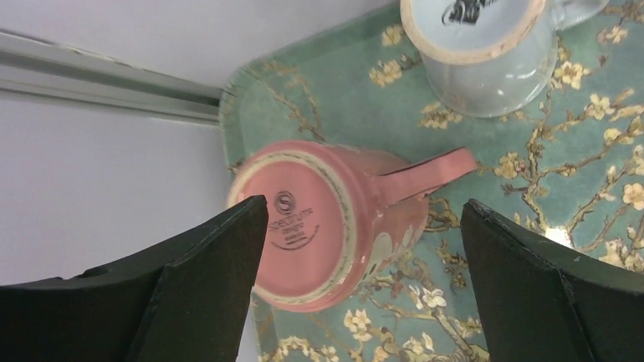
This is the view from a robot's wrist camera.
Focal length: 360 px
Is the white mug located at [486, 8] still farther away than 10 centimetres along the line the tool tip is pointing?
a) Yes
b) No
b)
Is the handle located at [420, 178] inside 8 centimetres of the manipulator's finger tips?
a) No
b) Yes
b)
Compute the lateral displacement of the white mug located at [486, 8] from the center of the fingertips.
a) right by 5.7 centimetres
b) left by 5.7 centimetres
a)
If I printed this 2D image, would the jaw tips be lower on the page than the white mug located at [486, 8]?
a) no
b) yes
b)
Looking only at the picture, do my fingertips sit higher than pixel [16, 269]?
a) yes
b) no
a)
